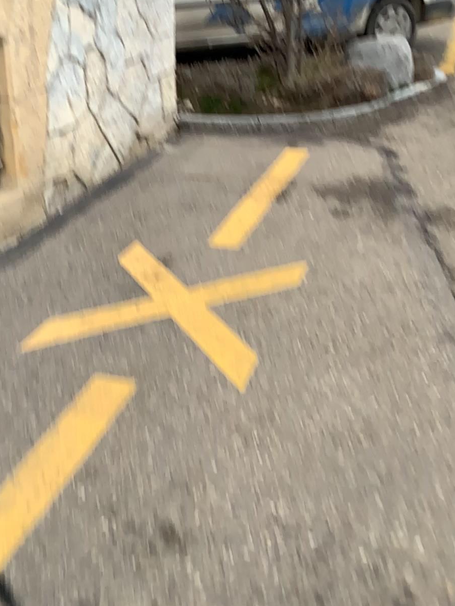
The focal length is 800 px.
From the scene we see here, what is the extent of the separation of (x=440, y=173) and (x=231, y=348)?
8.51 ft

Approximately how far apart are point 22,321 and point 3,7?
1.37 m

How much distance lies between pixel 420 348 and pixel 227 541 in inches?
46.7

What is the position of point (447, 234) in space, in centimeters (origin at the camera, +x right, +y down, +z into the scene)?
(106, -33, 389)

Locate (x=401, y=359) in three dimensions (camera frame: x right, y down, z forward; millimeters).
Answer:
(593, 191, 2793)

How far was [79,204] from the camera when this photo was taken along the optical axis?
4.22 meters

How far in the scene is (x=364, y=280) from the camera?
340 cm

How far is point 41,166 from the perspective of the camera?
3781 millimetres

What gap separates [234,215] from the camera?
4.10m

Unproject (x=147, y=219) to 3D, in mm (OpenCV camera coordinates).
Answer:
(-404, -423, 4042)

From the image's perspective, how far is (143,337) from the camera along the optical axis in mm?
2875

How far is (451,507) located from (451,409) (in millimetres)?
464

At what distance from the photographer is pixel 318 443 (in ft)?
7.74

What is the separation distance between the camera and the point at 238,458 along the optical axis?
90.0 inches

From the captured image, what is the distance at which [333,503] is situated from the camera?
212 cm

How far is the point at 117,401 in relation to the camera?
8.28ft
